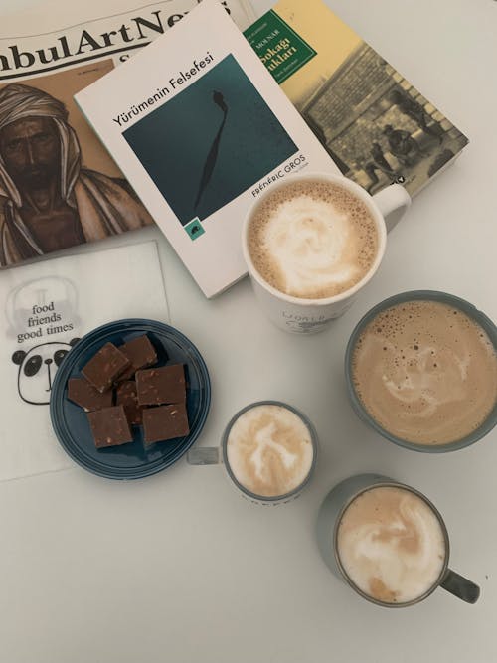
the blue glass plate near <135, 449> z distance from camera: 0.58 m
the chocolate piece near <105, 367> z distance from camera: 0.58 m
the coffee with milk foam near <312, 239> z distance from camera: 0.55 m
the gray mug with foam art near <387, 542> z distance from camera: 0.53 m
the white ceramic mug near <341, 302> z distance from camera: 0.52 m
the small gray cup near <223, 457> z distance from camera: 0.56 m
